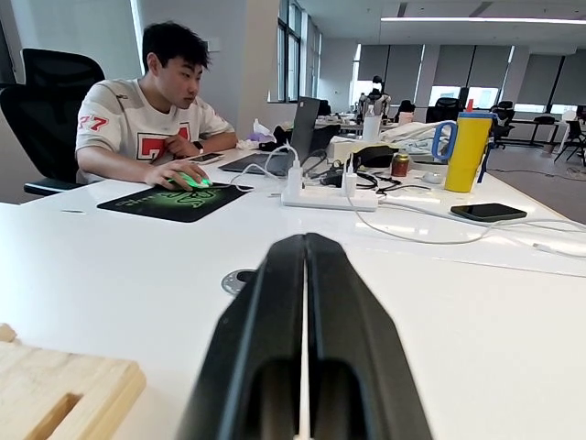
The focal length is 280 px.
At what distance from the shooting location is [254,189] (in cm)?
75.7

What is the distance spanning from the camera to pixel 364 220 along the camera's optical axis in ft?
1.864

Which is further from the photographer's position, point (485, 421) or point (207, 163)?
point (207, 163)

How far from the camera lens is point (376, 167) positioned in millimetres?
1050

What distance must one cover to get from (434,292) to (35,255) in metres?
0.550

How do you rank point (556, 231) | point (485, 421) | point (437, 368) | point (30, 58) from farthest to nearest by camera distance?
point (30, 58) > point (556, 231) > point (437, 368) > point (485, 421)

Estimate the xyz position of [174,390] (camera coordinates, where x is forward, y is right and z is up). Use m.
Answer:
(0.209, -0.093, -0.119)

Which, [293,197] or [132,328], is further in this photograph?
[293,197]

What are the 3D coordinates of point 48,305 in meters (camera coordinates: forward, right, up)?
(0.299, -0.270, -0.079)

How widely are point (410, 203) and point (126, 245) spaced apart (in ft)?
1.933

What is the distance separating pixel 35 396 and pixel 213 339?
211mm

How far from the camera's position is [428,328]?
28.4 cm

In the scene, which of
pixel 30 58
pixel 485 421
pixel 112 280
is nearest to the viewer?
pixel 485 421

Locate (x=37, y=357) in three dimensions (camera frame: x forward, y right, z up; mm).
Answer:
(209, -199, -95)

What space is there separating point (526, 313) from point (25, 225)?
0.770m

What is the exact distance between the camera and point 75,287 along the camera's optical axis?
332 mm

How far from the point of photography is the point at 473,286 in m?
0.358

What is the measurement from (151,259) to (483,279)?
461 millimetres

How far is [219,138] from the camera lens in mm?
1305

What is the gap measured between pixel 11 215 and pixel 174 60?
717mm

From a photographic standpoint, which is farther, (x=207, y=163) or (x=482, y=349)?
(x=207, y=163)

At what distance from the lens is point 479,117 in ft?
2.278

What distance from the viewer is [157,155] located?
3.604 ft
